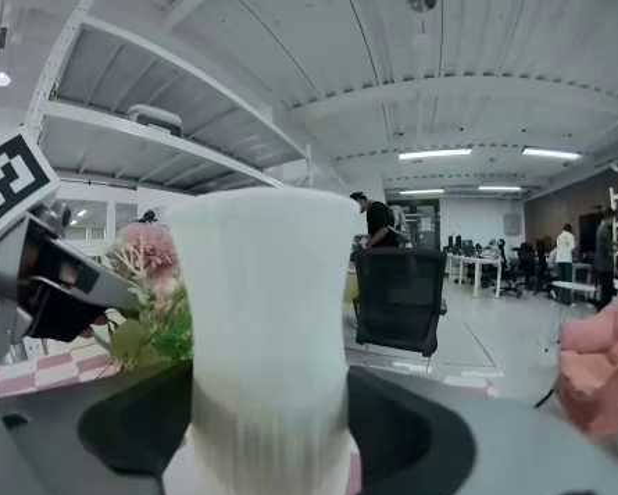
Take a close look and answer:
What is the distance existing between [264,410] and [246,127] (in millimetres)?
1618

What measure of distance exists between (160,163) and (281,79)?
195.4 centimetres

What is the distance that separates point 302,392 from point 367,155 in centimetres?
480.0

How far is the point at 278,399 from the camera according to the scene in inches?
2.22

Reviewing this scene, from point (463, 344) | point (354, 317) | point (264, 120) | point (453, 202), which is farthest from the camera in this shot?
point (453, 202)

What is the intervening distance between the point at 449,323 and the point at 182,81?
340.7 cm

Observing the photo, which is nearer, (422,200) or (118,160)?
(118,160)

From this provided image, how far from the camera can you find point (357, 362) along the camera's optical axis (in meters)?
1.676

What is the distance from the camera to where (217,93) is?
944 mm

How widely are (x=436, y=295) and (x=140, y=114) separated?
1678 mm

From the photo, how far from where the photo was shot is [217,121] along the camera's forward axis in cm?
121.2

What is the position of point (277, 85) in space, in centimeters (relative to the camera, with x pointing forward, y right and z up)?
(213.5, -30.6, 190.3)

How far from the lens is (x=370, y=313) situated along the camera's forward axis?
1.219m

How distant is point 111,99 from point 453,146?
4.954 m

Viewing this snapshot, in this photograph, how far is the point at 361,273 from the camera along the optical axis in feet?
3.940

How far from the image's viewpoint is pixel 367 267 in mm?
1171

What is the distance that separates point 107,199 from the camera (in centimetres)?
434.3

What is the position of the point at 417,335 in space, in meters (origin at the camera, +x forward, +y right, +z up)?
(1.082, 0.622, -0.479)

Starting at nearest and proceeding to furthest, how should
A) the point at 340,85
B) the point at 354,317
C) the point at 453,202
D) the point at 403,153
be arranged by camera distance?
the point at 340,85 → the point at 354,317 → the point at 403,153 → the point at 453,202

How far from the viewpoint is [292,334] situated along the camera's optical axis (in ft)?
0.192

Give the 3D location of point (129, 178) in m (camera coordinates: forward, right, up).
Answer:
(0.949, -1.037, 0.437)

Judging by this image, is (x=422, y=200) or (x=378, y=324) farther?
(x=422, y=200)

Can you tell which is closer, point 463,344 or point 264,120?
point 264,120
